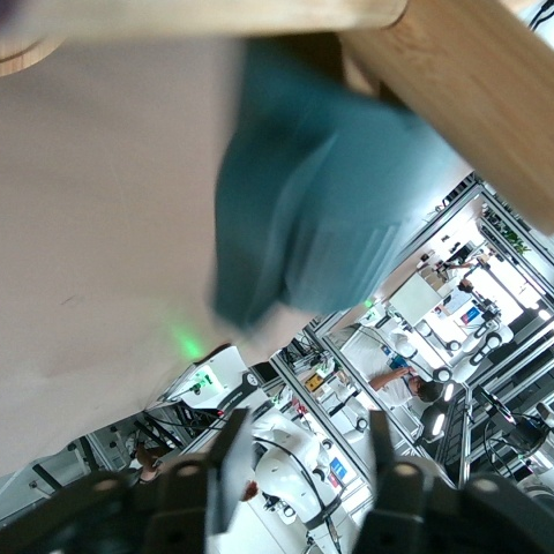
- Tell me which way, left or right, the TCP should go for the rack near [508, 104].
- The answer is right.
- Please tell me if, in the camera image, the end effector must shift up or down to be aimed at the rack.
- Up in the wrist-cam view.
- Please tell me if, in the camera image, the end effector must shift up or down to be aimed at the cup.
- Head up to aim at the cup.
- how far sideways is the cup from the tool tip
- Looks like 7 millimetres to the right.
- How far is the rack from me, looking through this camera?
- I'd say 76 millimetres.
